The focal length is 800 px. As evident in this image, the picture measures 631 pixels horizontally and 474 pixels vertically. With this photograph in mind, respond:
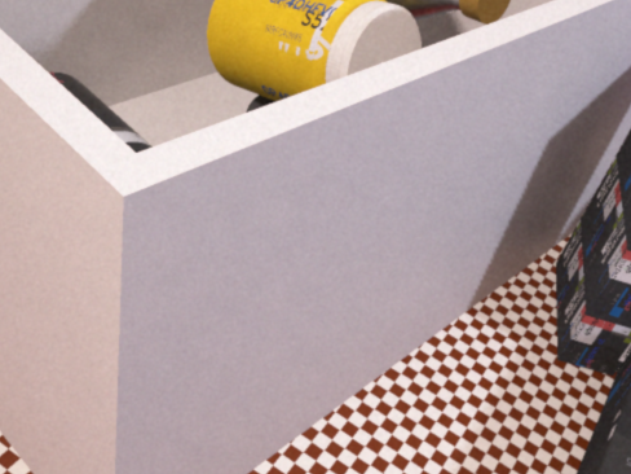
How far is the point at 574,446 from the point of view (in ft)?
1.467

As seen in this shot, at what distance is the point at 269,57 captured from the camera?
437 mm

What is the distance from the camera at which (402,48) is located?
0.433 meters

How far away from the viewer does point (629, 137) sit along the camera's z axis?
48.0 centimetres

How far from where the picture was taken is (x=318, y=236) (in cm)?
29.4

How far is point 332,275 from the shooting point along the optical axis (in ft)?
1.064

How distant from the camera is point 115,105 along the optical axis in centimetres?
59.1

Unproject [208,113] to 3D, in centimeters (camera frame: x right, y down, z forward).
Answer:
(-8.0, -9.3, 60.7)

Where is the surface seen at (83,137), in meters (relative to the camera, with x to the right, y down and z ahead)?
(-0.062, -0.026, 0.217)

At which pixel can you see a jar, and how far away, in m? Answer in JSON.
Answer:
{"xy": [301, 33], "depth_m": 0.420}

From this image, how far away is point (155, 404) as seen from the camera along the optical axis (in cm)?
28.4
